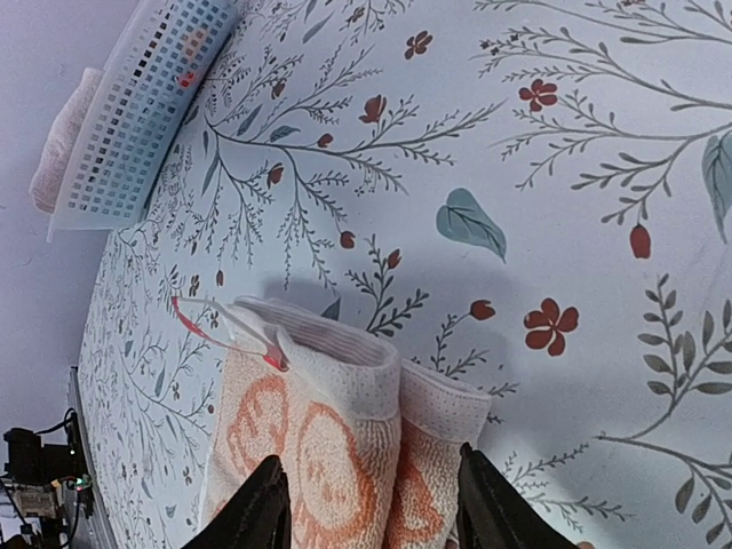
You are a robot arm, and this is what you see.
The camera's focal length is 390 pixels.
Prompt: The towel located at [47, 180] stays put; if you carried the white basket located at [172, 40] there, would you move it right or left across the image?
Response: Left.

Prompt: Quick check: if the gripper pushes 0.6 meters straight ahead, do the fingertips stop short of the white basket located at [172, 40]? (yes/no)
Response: No.

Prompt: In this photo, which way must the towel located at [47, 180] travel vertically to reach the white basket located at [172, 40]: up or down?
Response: Up.

